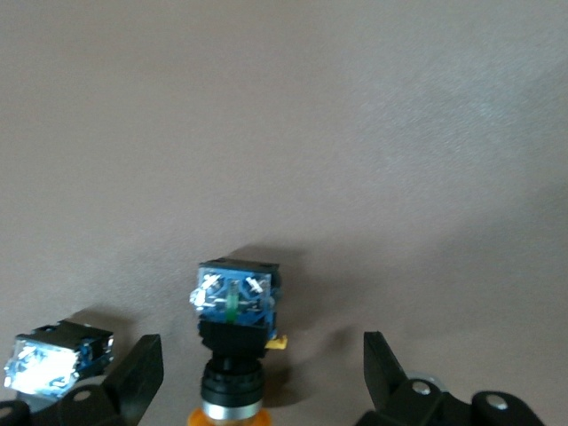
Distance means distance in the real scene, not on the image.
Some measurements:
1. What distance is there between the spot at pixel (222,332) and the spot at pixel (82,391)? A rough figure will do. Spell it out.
six centimetres
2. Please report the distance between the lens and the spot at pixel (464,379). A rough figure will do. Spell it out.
sixteen centimetres
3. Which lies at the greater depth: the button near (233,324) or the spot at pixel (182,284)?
the spot at pixel (182,284)
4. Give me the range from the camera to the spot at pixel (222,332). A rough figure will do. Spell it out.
fifteen centimetres
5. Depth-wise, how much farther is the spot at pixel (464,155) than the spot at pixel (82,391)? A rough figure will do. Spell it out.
six centimetres
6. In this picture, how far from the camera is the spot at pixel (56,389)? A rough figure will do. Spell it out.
sixteen centimetres
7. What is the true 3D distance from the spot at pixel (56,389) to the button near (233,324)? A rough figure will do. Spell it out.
nine centimetres
